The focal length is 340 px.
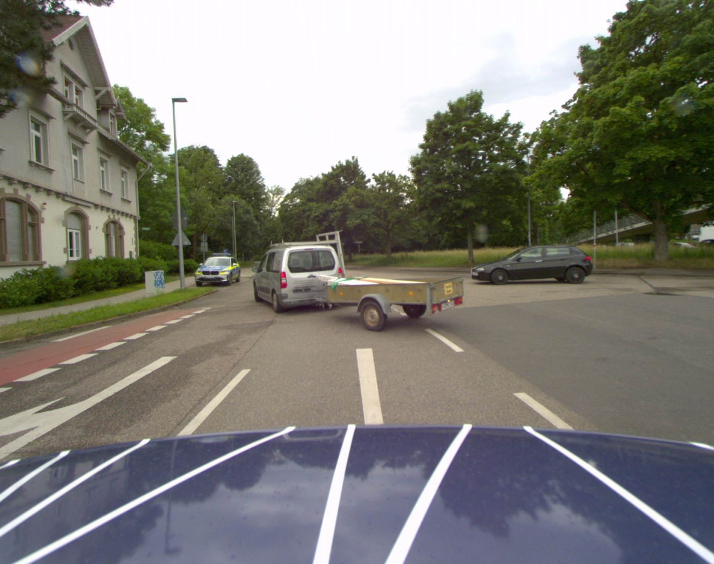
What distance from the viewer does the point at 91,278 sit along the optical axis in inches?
553

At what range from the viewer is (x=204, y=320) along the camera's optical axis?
30.1 ft

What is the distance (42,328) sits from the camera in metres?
8.24

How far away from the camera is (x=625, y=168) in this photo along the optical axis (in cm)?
1448

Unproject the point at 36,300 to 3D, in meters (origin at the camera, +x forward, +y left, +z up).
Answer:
(11.40, 10.71, -0.58)

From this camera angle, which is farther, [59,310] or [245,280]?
[245,280]

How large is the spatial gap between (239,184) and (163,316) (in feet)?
179

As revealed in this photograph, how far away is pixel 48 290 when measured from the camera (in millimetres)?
11708

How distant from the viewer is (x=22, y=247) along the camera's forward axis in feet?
44.7

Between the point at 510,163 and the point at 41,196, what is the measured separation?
2656 centimetres

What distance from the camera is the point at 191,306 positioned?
40.4 feet

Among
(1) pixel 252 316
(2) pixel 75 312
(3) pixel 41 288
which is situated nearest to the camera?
(1) pixel 252 316

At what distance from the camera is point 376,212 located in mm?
31877

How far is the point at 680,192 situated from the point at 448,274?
12.7m

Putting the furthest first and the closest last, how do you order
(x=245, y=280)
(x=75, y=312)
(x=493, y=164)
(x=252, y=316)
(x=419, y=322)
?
(x=245, y=280), (x=493, y=164), (x=75, y=312), (x=252, y=316), (x=419, y=322)

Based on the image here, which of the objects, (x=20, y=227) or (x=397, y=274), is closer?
(x=20, y=227)

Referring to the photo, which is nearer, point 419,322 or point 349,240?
point 419,322

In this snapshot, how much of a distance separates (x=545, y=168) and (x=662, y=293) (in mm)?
8272

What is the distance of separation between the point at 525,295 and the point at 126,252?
24698mm

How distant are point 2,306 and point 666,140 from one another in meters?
27.2

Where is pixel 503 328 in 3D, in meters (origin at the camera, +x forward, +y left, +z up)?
(6.91, -2.88, -0.88)

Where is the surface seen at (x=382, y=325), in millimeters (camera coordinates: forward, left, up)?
(6251, -451, -760)

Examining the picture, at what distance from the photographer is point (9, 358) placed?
6.33 m
